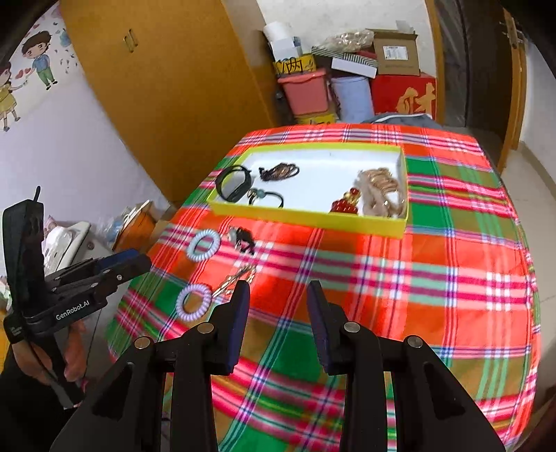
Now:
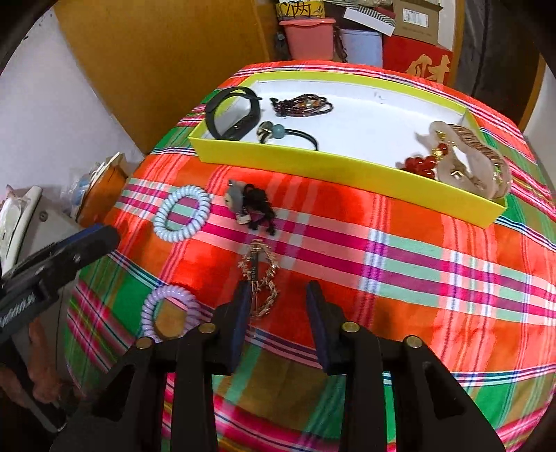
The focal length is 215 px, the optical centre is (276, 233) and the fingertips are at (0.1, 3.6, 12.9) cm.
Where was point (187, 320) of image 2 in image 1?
[203, 303]
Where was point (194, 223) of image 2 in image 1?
[210, 250]
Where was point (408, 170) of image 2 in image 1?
[332, 210]
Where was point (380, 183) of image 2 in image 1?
[316, 221]
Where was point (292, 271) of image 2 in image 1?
[261, 273]
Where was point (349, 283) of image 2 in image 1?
[290, 278]
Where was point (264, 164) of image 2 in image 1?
[251, 215]
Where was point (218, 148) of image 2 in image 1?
[224, 207]
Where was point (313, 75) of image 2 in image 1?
[289, 146]
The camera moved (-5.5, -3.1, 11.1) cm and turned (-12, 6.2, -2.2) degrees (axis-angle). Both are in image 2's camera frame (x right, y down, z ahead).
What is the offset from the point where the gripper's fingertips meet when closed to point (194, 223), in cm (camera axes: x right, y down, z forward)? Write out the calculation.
In image 1: (210, 250)
Lens distortion: too large to triangulate
Depth ~ 15.9 cm
Right of the camera ~ -6.5 cm
Down from the camera ~ -0.8 cm
From the fingertips = (right, down, depth) - fingertips = (-6.5, -0.8, 15.9) - (0.1, 3.6, 12.9) = (-6.6, -4.4, 3.0) cm
Between the fingers? no
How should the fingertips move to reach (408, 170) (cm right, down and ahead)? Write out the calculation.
In image 1: (332, 210)
Lens distortion: too large to triangulate
Depth ~ 13.5 cm
Right of the camera ~ 10.0 cm
Down from the camera ~ -4.8 cm
From the fingertips = (right, down, depth) - fingertips = (10.0, -4.8, 13.5) - (0.1, 3.6, 12.9) = (9.9, -8.4, 0.6) cm
Between the fingers? no
